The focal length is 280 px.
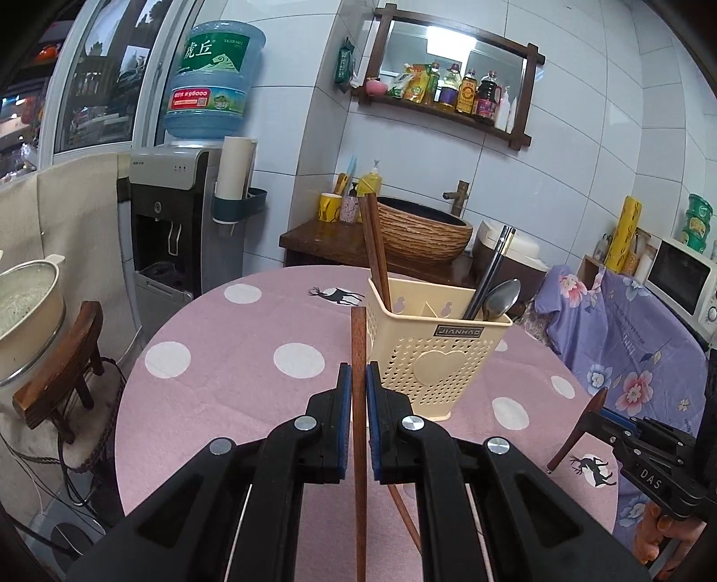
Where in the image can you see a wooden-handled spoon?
(577,434)

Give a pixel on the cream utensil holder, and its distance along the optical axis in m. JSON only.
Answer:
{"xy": [436, 354], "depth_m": 0.243}

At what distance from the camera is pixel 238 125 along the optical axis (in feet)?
2.142

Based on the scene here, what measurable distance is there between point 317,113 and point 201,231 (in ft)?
1.719

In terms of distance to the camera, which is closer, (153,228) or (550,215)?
(153,228)

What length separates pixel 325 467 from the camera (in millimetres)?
61

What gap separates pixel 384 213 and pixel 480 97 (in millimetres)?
660

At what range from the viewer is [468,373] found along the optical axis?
0.274 meters

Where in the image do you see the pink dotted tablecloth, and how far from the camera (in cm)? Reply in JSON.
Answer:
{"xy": [224, 358], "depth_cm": 32.6}

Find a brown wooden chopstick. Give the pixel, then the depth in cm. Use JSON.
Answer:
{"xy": [358, 340], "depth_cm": 11.9}

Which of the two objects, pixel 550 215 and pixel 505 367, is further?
pixel 550 215

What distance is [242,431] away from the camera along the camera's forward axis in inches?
9.64

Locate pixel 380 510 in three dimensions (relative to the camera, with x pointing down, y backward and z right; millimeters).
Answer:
(195, -201, 19)

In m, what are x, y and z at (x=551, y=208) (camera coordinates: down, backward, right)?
(-0.421, -0.982, 0.881)

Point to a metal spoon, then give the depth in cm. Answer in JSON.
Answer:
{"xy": [501, 298], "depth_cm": 27.2}

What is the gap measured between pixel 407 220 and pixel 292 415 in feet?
2.035

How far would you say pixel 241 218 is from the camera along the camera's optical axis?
68.1 centimetres

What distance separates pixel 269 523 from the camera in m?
0.039

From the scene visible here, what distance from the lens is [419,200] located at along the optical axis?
1111mm

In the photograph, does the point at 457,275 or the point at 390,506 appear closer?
the point at 390,506

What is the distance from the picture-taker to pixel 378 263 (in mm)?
250

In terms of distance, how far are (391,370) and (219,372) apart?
21.4 centimetres
